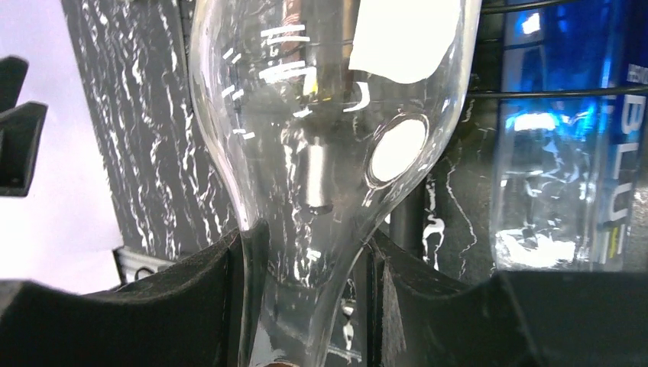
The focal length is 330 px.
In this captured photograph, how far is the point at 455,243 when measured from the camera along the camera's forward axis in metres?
0.308

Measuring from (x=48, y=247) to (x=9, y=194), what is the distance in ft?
1.826

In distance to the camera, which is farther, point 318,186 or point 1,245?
point 1,245

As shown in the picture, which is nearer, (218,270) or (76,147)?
(218,270)

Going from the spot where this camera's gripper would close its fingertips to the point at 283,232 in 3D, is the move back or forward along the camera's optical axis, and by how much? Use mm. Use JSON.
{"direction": "back", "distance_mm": 28}

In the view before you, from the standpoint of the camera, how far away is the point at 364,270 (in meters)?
0.114

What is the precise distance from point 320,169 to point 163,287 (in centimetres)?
6.3

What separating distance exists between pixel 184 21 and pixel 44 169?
1.674 feet

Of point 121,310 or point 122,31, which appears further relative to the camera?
point 122,31

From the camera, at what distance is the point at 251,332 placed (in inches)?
4.85

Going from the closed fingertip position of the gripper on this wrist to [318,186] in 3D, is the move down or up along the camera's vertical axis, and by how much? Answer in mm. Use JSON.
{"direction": "up", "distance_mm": 18}

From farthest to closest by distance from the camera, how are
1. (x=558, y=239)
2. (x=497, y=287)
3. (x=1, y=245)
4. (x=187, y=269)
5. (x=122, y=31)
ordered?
(x=1, y=245) → (x=122, y=31) → (x=558, y=239) → (x=187, y=269) → (x=497, y=287)

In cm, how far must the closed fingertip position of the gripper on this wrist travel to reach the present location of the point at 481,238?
20.8

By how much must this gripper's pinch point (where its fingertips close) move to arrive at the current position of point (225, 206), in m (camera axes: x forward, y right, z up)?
(0.361, -0.144, -0.012)

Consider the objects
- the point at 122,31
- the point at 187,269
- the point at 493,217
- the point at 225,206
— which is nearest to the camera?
the point at 187,269

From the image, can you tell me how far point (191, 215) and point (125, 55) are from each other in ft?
1.034

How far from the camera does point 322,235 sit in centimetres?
12.1

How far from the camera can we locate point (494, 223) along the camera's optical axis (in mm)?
265

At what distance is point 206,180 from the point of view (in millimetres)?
525

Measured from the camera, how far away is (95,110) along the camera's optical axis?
2.367 feet

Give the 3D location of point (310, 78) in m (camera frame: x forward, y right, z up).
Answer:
(0.108, -0.005, 0.035)

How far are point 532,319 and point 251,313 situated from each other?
11.0cm

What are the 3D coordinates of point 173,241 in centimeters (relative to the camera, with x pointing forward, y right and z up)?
(64.1, -29.5, -10.5)

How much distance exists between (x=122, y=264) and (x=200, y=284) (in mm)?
920

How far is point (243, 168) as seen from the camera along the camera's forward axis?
118 millimetres

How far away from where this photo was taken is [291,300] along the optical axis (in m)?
0.121

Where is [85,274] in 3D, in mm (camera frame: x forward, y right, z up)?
(777, -568, -208)
